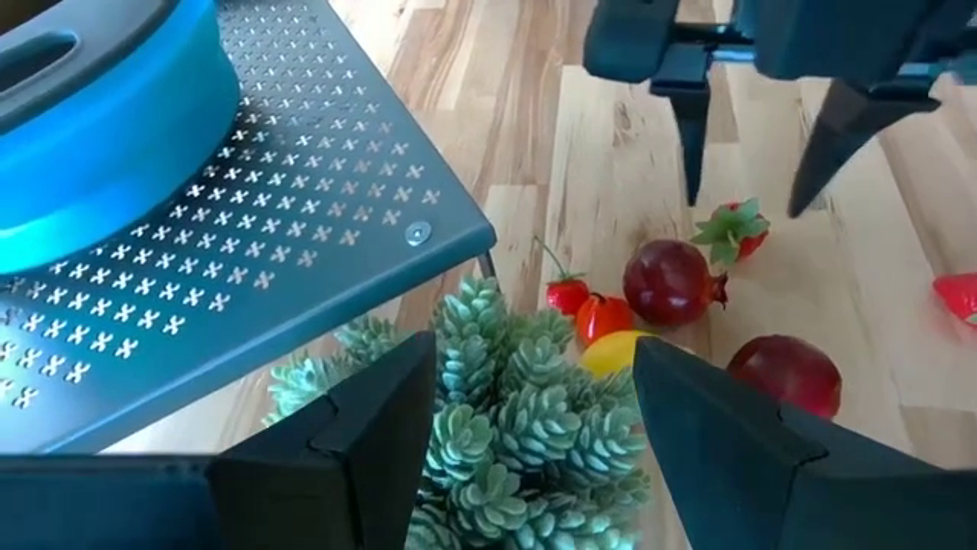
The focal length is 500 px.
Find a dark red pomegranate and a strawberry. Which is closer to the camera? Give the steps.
Dark red pomegranate: at (673, 287), depth ≈ 26.7 cm
Strawberry: at (735, 231), depth ≈ 29.6 cm
Comparison: 26.7 < 29.6
Closer to the camera: dark red pomegranate
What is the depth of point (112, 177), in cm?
16.7
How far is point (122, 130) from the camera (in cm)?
15.8
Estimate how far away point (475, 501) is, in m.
0.12
